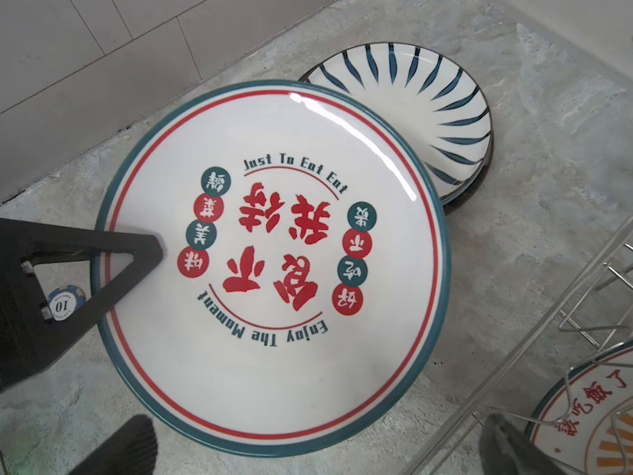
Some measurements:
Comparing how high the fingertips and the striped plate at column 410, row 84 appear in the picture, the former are lower.
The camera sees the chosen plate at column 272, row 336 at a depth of 21.3 centimeters.
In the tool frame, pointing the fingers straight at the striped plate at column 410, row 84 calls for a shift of 10.6 centimeters right and 5.2 centimeters up.
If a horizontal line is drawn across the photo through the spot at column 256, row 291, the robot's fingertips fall below it.
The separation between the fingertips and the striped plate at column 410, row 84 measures 36.7 centimeters.
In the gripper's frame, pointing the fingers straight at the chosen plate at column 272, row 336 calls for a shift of 2.5 centimeters left and 6.0 centimeters down.
